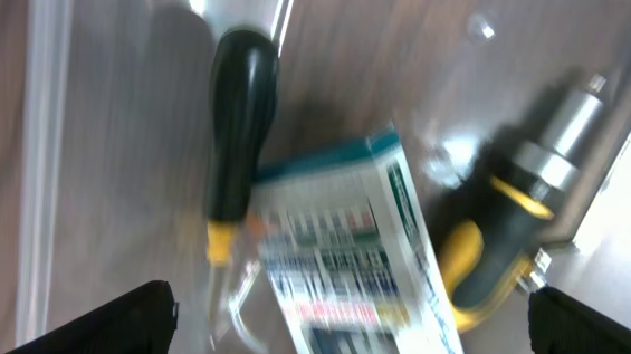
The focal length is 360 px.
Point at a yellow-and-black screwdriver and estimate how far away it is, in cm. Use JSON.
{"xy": [486, 251], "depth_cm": 14.3}
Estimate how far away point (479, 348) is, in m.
0.186
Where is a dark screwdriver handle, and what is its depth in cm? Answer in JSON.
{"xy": [245, 69], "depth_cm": 12.1}
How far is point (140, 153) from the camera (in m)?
0.198
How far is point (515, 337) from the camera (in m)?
0.181
